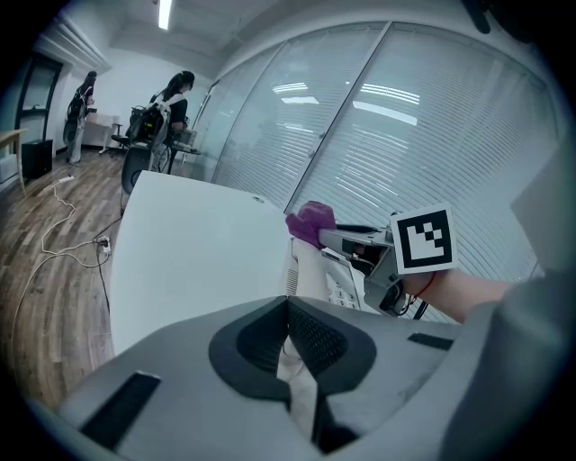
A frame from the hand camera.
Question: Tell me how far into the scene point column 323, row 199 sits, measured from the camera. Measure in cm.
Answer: 60.3 cm.

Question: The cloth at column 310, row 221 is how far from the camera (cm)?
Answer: 24.0 cm.

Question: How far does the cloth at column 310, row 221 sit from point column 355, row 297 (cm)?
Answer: 17.2 cm.

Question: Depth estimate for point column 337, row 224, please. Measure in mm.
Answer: 250 mm.

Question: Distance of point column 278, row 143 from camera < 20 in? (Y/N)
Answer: N.

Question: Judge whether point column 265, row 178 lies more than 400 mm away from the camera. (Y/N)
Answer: Y.

